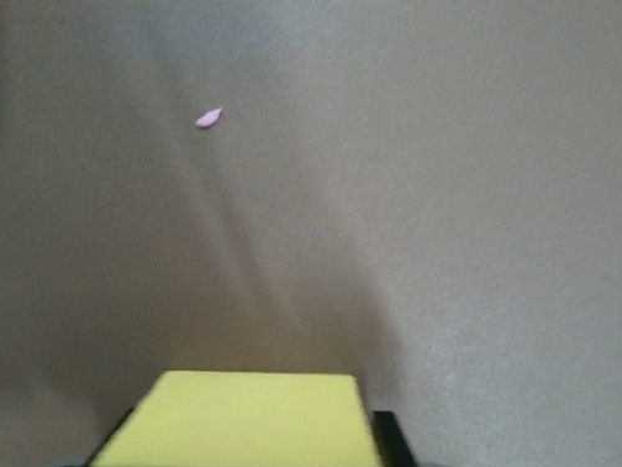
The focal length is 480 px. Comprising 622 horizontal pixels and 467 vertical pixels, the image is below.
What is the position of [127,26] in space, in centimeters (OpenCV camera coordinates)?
(-5.7, -6.4, 14.8)

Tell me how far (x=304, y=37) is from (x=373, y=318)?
0.298 ft

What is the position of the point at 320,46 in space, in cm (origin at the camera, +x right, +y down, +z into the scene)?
(0.3, -5.7, 15.1)

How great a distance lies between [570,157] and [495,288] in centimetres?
4.7

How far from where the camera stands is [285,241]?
6.08 inches

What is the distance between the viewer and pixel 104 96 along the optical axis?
0.491ft

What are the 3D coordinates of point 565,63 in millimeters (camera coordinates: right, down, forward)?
(79, -52, 153)

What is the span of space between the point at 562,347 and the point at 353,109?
0.342ft

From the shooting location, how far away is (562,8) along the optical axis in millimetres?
152

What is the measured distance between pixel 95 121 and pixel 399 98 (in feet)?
0.313

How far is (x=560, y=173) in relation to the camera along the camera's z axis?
155mm

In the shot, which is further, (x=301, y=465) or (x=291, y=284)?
(x=291, y=284)

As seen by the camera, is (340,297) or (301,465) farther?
(340,297)

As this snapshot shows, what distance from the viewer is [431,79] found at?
152mm

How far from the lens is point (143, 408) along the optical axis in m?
0.127

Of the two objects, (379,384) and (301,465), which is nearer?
(301,465)

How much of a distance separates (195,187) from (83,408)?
85mm

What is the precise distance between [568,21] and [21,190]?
17.9cm

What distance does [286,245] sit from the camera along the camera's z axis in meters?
0.154

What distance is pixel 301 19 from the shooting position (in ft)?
0.492

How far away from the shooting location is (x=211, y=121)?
151 mm
